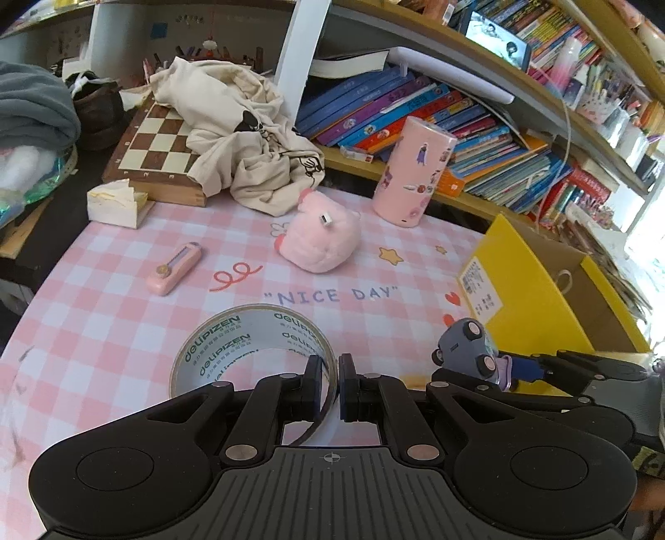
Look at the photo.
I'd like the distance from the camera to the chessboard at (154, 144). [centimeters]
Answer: 32.5 cm
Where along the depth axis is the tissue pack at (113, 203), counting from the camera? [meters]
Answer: 0.282 m
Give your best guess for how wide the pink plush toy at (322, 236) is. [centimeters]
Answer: 7.1 cm
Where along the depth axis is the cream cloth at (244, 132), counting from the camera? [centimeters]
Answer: 34.0 cm
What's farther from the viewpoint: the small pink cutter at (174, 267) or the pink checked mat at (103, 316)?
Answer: the small pink cutter
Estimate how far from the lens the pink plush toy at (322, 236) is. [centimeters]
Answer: 29.7 cm
